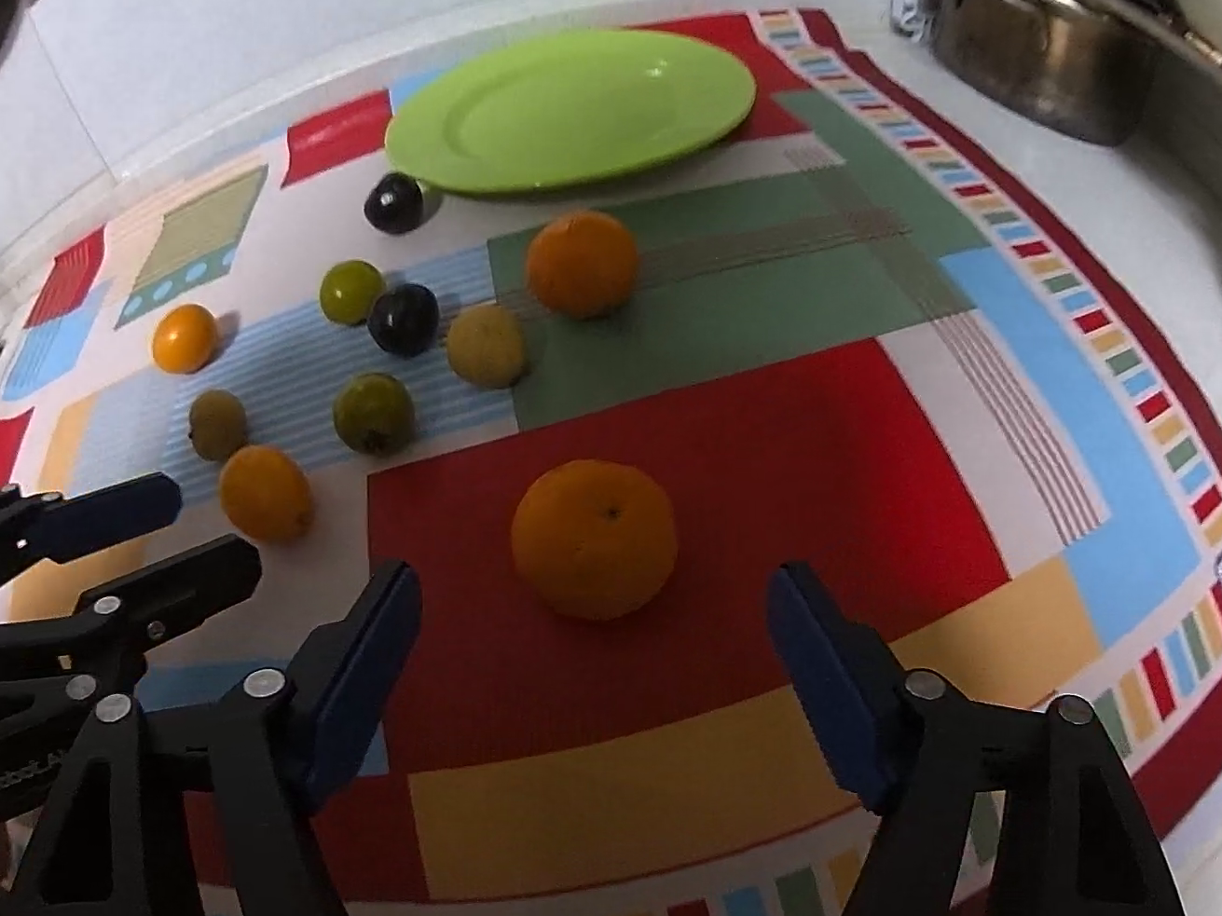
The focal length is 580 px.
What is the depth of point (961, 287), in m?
0.198
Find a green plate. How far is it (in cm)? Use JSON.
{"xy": [577, 110], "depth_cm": 30.7}
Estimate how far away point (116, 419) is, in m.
0.223
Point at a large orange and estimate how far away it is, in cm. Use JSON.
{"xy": [593, 539], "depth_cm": 12.7}
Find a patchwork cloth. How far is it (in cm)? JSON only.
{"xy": [773, 422], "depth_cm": 17.5}
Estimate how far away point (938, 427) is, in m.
0.165
